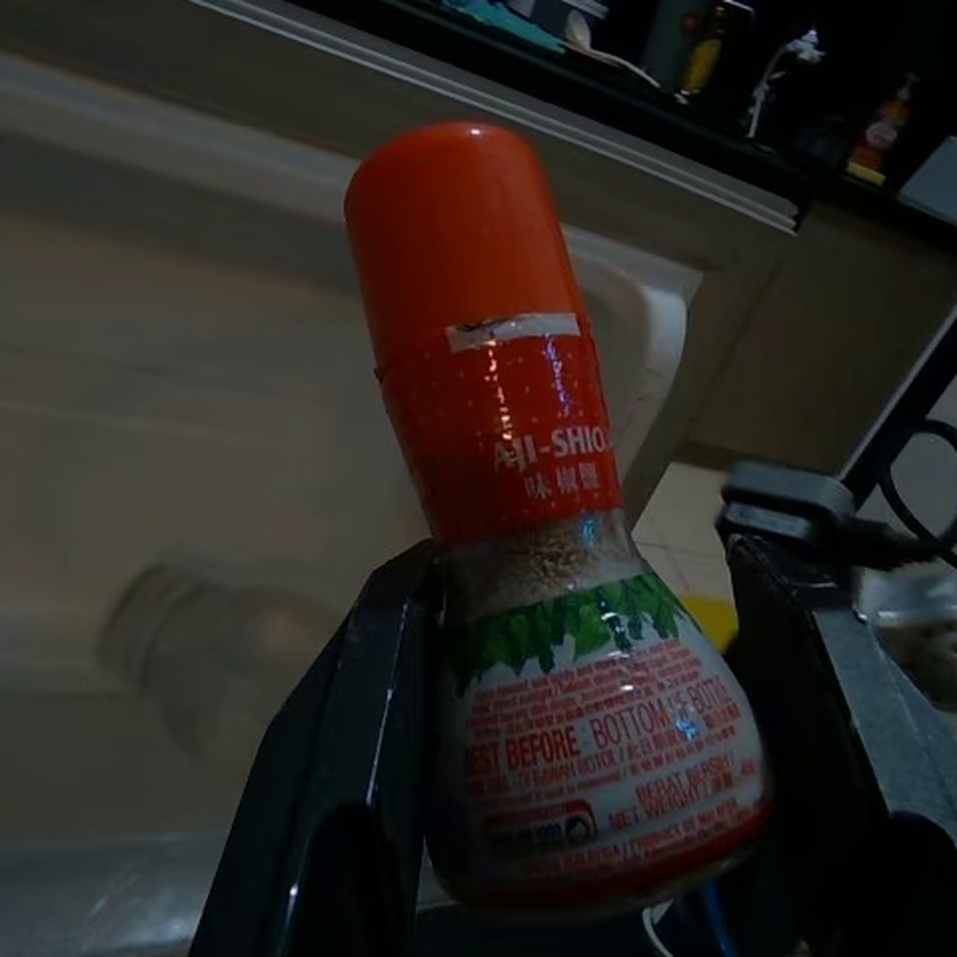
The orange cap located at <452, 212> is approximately 0.024 metres in width.
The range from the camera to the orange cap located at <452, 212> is 0.089 metres.
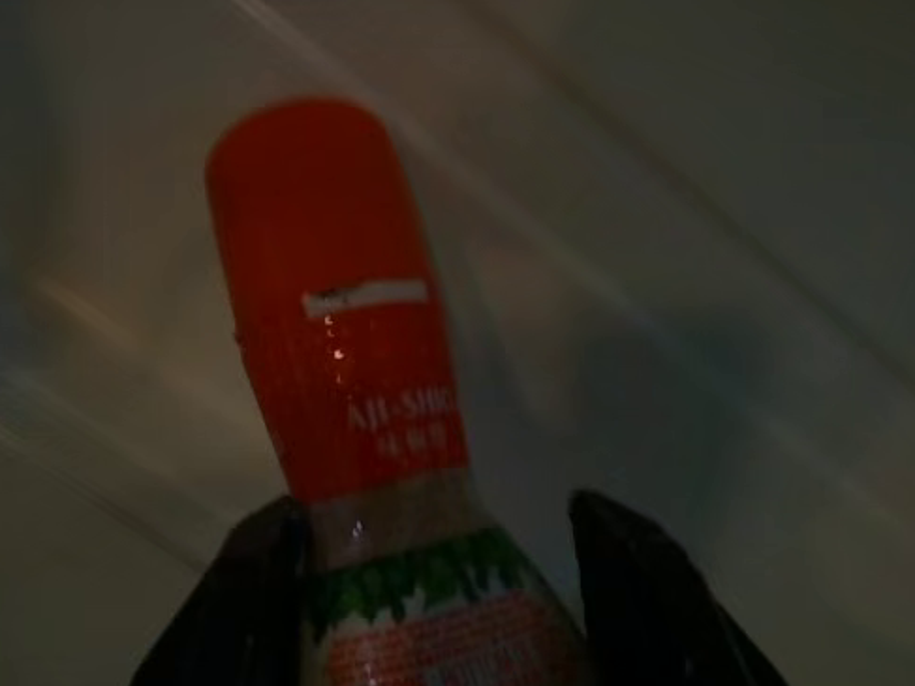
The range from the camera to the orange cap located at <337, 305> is 0.096 metres.
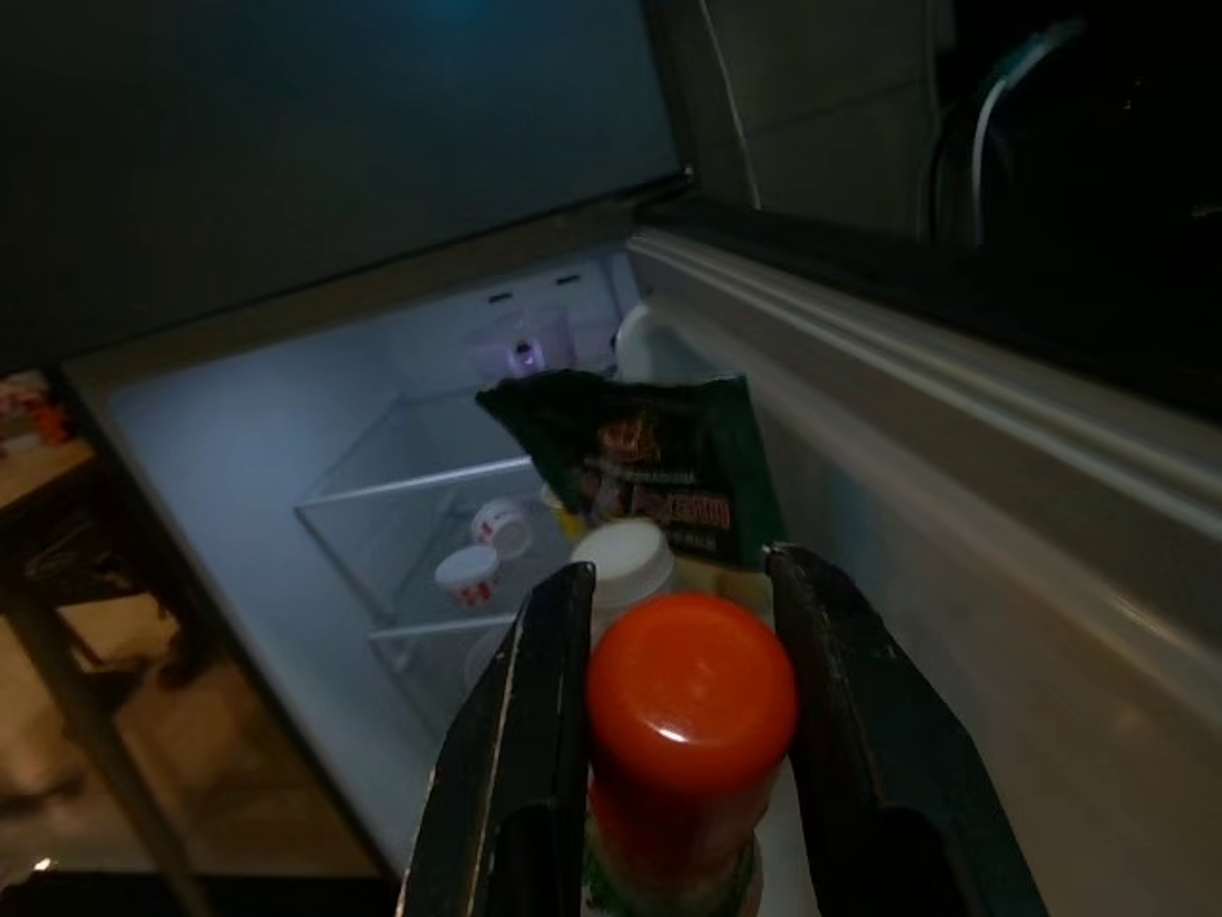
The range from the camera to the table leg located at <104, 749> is 1.063 metres.
